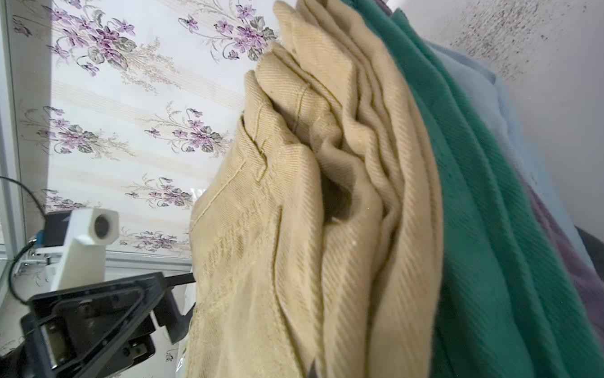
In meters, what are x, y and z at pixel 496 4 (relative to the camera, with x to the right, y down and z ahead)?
(0.171, -0.151, 0.236)

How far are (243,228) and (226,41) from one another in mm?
360

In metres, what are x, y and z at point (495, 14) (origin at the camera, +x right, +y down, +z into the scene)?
(0.169, -0.141, 0.234)

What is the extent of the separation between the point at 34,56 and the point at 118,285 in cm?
39.9

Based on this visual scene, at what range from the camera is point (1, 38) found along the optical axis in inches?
16.65

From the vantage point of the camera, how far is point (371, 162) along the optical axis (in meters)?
0.094

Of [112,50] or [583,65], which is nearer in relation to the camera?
[583,65]

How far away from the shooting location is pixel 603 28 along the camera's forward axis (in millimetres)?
163

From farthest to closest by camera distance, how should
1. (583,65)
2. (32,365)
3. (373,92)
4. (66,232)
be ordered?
(66,232) > (32,365) > (583,65) > (373,92)

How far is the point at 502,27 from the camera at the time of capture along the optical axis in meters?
0.226

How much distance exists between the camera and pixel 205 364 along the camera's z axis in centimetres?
21.6

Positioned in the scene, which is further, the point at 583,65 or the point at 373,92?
the point at 583,65

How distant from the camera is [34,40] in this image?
18.93 inches

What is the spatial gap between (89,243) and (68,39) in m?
0.321

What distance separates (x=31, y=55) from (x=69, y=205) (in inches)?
14.87

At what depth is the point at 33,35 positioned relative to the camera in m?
0.475

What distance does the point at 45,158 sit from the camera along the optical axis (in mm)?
664

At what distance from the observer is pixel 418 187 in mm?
82

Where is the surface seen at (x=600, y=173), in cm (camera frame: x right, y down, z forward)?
(17.8, -0.8, 15.2)

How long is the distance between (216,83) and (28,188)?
0.472m

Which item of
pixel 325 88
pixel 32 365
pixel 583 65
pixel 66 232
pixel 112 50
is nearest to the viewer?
pixel 325 88

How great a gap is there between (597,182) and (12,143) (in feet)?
2.415

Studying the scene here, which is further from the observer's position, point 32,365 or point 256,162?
point 32,365
